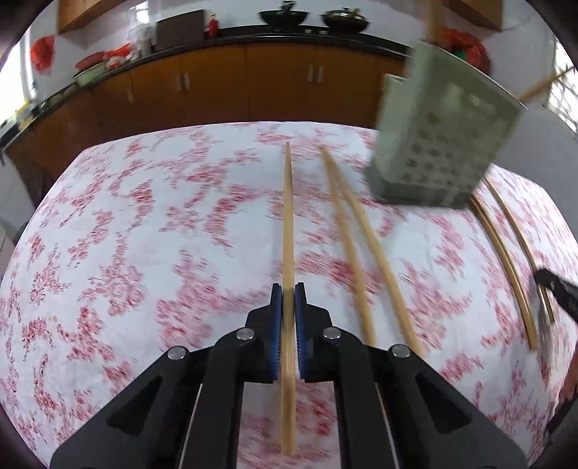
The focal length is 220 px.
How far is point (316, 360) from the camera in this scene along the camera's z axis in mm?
65

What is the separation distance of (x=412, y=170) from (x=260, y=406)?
20.0 centimetres

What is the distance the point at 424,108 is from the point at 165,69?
1416 mm

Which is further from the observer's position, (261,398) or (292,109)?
(292,109)

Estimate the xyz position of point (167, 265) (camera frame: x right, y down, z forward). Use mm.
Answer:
(-85, 22, 139)

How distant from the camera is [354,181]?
0.21 metres

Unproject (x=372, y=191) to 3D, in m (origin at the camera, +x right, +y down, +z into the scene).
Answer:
(0.079, -0.041, 0.197)

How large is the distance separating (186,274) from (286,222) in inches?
3.15

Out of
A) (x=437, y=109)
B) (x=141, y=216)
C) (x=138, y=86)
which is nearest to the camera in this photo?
(x=437, y=109)

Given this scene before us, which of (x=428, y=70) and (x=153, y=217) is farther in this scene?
(x=153, y=217)

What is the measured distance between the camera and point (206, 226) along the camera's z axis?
16.2 centimetres

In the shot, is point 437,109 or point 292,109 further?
point 292,109

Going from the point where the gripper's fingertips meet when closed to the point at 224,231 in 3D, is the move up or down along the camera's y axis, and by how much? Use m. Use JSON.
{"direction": "up", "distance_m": 0.037}

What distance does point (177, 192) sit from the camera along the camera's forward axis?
0.609 feet

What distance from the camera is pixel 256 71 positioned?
98.2cm

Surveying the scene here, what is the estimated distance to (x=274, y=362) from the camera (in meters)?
0.06

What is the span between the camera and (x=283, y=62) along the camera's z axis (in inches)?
37.25

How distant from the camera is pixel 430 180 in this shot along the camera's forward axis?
16.9 centimetres

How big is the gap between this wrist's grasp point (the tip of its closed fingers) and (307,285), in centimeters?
1.4

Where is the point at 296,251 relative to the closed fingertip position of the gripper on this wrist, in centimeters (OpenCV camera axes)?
(0.6, -2.3, 2.2)

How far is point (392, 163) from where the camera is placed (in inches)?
6.35

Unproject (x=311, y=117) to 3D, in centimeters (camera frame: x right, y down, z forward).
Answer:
(14.5, -71.8, 122.5)

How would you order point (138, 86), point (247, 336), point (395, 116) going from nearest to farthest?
point (247, 336) < point (395, 116) < point (138, 86)

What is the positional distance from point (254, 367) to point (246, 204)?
5.37 inches

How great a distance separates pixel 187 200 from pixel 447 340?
9.09 inches

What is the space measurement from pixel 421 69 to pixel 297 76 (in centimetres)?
120.7

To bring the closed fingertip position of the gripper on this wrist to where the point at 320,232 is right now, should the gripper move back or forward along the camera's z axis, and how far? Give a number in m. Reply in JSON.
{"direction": "forward", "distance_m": 0.033}
